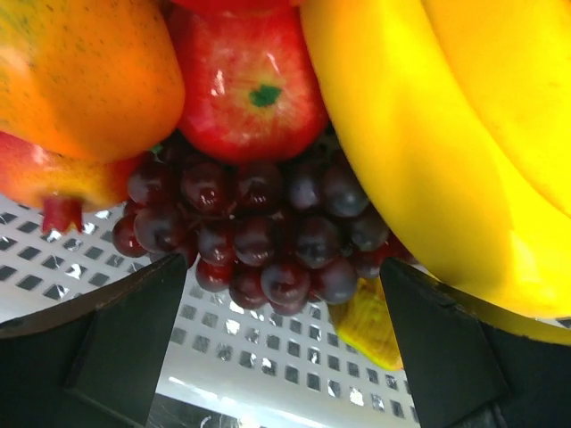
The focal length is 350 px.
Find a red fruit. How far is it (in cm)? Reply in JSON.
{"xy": [254, 107], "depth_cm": 13.0}
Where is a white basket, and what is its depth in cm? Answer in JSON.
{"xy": [260, 366], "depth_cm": 15.5}
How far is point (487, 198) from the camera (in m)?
0.099
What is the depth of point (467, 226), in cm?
10.2
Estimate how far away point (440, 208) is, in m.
0.105
